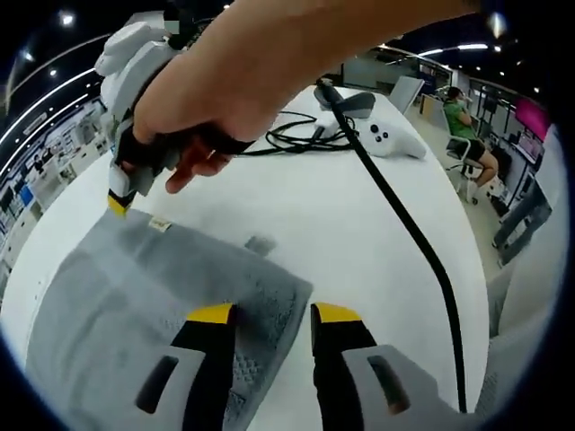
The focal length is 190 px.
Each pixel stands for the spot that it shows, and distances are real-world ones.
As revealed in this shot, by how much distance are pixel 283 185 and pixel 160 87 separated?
182 millimetres

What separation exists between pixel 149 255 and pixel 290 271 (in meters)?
0.146

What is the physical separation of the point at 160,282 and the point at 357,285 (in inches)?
6.65

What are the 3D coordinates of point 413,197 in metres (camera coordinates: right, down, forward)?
(0.171, -0.028, 0.205)

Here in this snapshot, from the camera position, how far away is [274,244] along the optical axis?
0.552 feet

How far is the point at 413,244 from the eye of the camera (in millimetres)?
156

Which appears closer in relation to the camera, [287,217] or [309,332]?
[309,332]

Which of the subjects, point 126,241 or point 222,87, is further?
point 126,241

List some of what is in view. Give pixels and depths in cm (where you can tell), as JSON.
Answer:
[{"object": "white controller", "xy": [391, 139], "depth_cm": 25.8}, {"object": "small label", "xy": [160, 224], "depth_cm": 19.4}, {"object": "black cable", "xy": [406, 222]}, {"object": "white counter", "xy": [359, 224], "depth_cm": 17.9}, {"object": "grey towel", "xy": [162, 306], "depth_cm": 12.4}]

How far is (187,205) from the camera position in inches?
8.54

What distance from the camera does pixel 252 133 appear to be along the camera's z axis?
104 mm

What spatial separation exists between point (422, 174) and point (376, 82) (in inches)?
264.16

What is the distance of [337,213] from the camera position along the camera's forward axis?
0.631ft

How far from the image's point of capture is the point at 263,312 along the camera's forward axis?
12.4 centimetres

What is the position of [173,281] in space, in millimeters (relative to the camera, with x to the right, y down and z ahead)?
(-95, 55, 142)

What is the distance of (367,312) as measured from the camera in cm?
11.8

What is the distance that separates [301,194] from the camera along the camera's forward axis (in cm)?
21.7
